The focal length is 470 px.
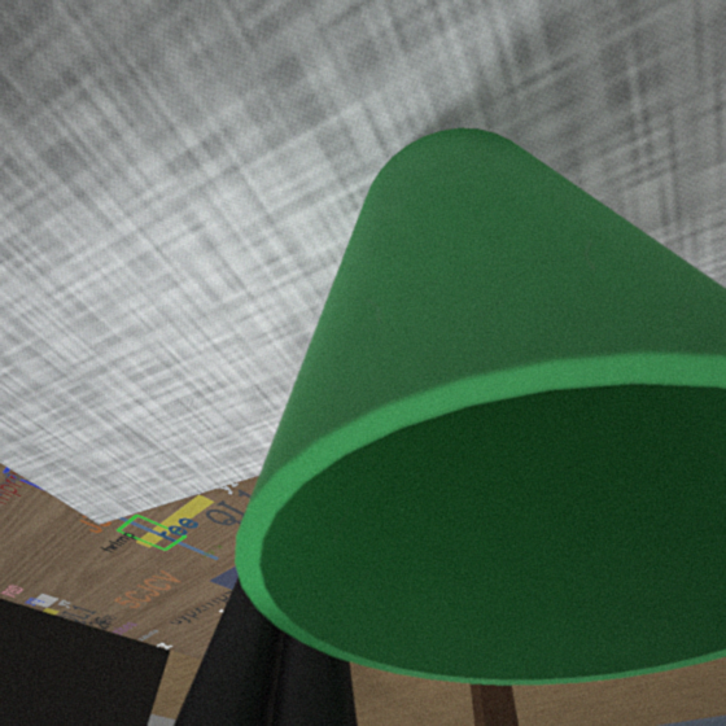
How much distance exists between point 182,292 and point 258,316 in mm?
26

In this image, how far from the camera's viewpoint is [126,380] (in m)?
0.187

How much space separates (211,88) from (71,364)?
121 mm

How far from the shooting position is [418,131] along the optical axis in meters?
0.123

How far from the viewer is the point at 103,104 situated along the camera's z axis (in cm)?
12.1

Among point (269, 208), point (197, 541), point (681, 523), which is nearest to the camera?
point (681, 523)

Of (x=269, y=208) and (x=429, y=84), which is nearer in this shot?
(x=429, y=84)

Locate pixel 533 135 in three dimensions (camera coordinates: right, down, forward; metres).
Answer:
(0.045, -0.060, 0.123)

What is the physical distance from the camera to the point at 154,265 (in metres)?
0.152

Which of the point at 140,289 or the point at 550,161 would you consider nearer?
the point at 550,161

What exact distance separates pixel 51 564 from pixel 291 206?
293 mm

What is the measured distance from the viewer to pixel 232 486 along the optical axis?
23.3 cm

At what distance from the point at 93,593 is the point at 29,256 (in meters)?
0.268

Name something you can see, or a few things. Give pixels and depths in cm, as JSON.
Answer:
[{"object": "cup", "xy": [507, 486], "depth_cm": 10.7}]

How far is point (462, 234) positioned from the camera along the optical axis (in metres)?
0.061

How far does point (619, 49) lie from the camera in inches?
4.33

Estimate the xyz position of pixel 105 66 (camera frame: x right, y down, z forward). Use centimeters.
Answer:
(-6.4, -7.3, 11.6)

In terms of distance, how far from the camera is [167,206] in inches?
5.47
